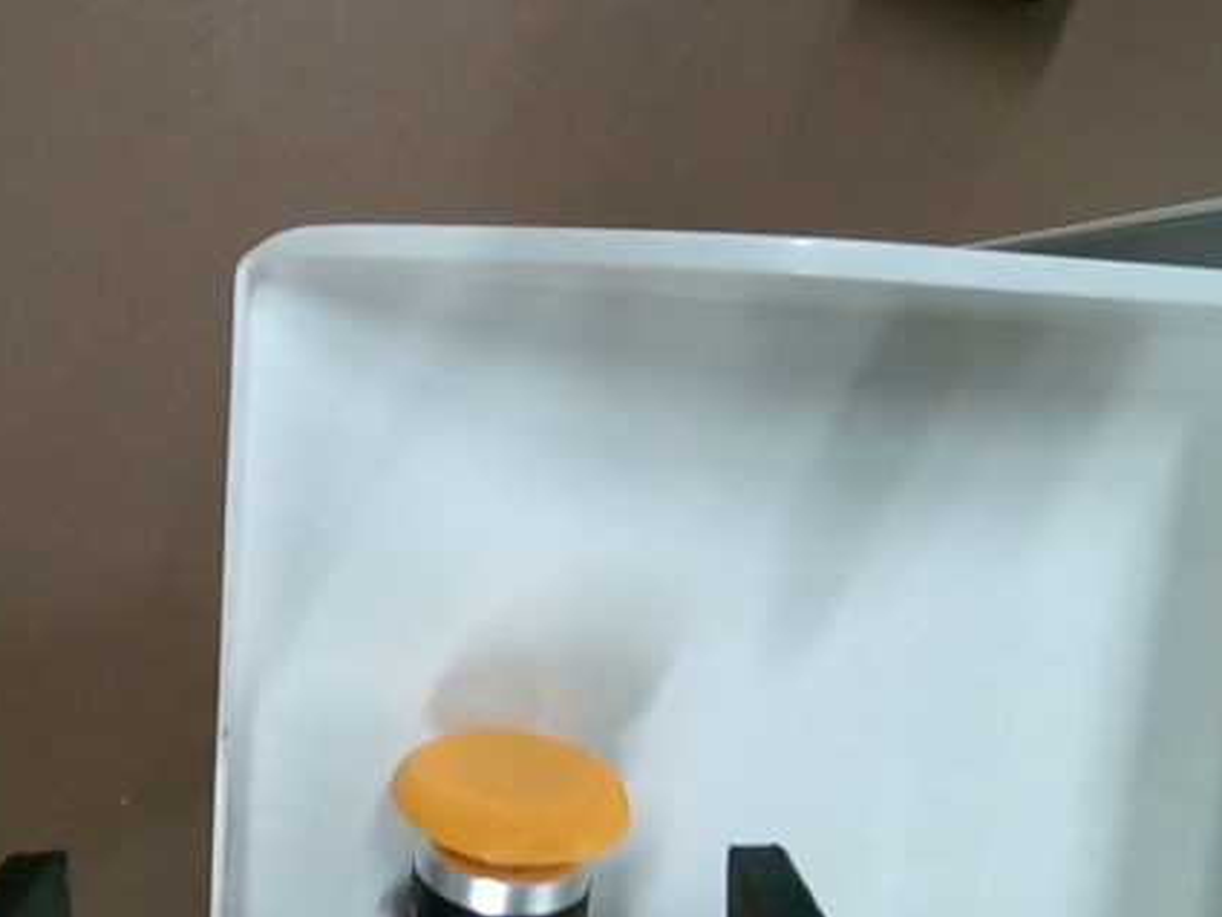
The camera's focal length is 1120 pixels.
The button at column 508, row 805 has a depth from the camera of 17 cm.
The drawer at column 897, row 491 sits 20 cm from the camera.
